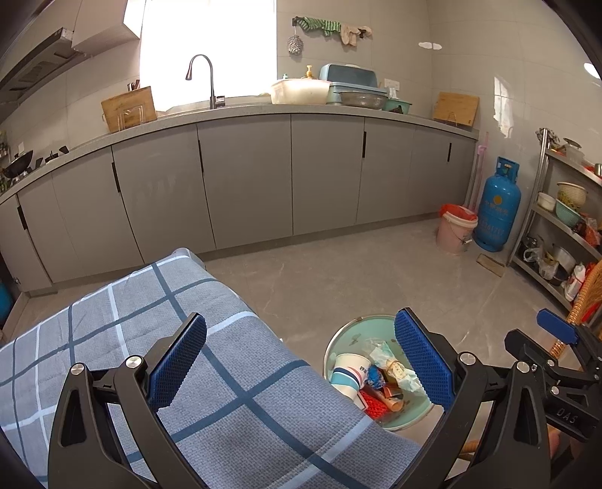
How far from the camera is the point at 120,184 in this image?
83.0cm

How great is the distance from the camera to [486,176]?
1.390 m

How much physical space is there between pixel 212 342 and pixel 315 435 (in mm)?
169

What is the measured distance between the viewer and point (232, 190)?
3.476ft

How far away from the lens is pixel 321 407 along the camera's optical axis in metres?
0.196

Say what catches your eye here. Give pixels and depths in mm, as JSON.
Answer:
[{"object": "checked blue-grey cloth", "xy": [226, 376], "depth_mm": 227}]

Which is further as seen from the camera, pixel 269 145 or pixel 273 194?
pixel 273 194

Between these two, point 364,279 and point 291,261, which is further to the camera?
point 291,261

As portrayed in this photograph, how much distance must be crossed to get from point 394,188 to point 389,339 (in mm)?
1171

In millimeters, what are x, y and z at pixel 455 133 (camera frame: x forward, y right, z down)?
(1297, 1177, -849)

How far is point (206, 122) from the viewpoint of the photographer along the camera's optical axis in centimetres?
85.0

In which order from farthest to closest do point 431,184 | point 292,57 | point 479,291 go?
point 431,184
point 292,57
point 479,291

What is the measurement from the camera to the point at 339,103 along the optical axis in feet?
3.701

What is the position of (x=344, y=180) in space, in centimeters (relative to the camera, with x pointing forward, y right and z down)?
(123.0, 25.3, -36.4)

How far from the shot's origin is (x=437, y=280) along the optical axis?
109.0 cm

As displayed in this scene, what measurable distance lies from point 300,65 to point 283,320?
1.611 meters

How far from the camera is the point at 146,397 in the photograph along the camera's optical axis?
4.9cm

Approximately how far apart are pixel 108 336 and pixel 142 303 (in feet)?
0.277
